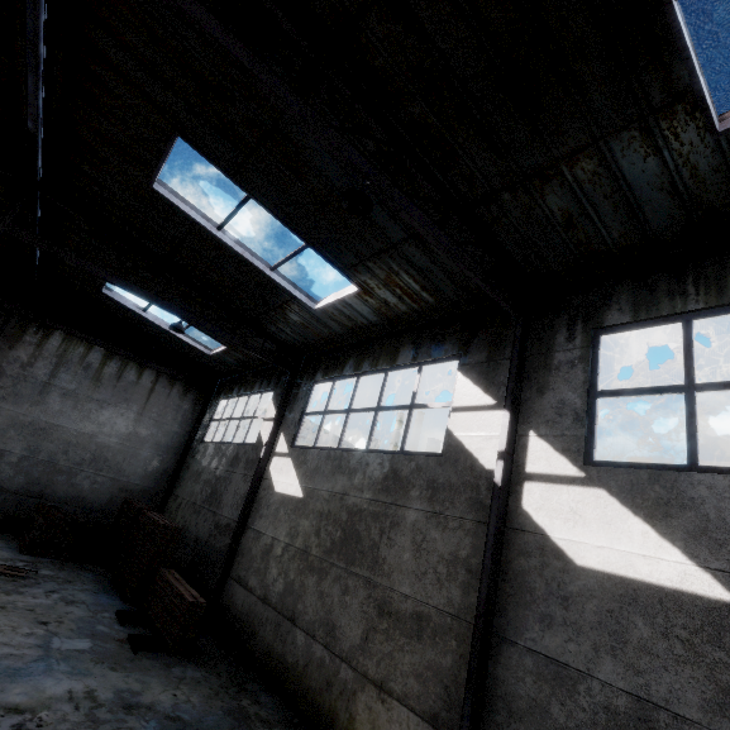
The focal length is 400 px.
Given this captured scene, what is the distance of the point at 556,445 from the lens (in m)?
5.78

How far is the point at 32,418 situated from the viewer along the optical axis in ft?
49.6

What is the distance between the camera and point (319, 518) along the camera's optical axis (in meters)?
9.13

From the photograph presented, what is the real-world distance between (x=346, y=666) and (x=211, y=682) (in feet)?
9.08

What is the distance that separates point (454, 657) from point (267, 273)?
8.25 metres

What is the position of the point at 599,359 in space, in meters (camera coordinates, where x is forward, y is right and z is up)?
(5.93, 3.42, 0.07)

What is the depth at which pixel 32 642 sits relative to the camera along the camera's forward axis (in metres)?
7.18

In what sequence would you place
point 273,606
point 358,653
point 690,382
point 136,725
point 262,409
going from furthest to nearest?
1. point 262,409
2. point 273,606
3. point 358,653
4. point 136,725
5. point 690,382

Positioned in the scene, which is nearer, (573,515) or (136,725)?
(573,515)

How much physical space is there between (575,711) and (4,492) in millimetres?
18142

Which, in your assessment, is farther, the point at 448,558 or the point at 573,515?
the point at 448,558

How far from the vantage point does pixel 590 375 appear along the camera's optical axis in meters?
5.91

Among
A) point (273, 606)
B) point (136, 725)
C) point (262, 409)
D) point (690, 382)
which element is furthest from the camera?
point (262, 409)

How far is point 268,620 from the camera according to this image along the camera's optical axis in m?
8.92

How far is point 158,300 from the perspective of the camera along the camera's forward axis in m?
10.8

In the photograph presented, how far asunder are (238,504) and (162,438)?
24.5ft

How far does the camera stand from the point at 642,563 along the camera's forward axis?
4497 mm

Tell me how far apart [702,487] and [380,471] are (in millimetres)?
5203

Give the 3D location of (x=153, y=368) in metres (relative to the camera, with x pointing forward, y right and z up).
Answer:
(17.82, -9.32, -0.17)

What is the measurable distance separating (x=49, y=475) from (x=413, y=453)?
15.0 meters

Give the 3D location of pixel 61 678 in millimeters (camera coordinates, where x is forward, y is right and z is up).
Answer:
(6323, -4744, -4903)

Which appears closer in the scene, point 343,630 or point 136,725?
point 136,725

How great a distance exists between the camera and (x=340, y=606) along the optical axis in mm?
7522
